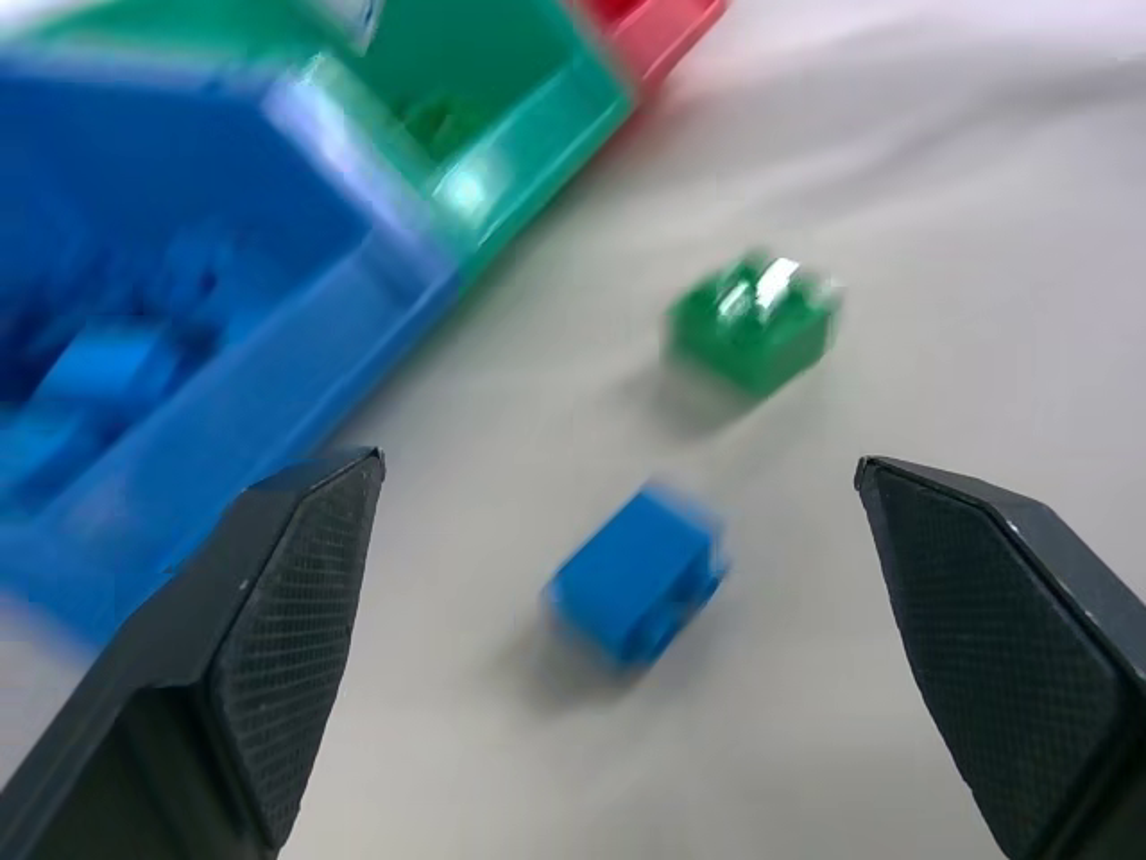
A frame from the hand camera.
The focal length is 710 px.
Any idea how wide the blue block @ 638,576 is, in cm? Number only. 3.6
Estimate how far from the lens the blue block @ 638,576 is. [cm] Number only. 13.8
